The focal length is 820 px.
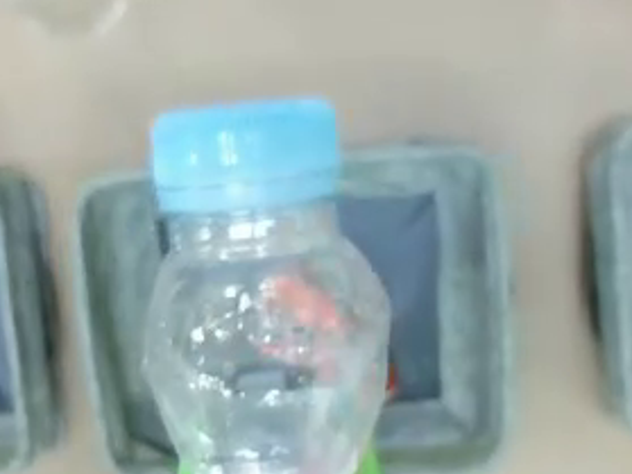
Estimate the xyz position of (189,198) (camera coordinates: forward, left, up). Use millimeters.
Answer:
(117, 18, 5)

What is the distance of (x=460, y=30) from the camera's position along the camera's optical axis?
587mm

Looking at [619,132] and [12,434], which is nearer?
[619,132]

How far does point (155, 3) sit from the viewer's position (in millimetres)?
602

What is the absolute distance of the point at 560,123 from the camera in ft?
1.928

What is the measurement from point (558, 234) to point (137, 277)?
314 mm

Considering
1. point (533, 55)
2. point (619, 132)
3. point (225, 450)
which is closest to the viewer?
point (225, 450)

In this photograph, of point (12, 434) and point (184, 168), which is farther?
point (12, 434)

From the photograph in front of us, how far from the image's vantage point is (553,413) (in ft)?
1.996

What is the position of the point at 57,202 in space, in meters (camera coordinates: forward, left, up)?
(0.622, 0.200, 0.027)

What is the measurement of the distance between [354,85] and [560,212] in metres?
0.177

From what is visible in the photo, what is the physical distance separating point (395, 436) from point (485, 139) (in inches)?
9.04

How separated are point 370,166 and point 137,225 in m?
0.176

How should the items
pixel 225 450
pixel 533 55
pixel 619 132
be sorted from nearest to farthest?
pixel 225 450
pixel 619 132
pixel 533 55

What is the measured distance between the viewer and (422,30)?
589 millimetres

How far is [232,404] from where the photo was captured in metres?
0.112

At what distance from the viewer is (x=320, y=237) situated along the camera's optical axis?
11.8cm

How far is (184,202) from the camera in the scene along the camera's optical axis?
117 millimetres

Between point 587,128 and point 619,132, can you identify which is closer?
point 619,132

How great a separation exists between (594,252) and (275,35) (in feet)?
0.935

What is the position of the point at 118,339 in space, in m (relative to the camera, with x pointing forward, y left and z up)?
(0.605, 0.147, -0.076)

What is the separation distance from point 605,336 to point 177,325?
49.7 cm

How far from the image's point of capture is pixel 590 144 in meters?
0.587
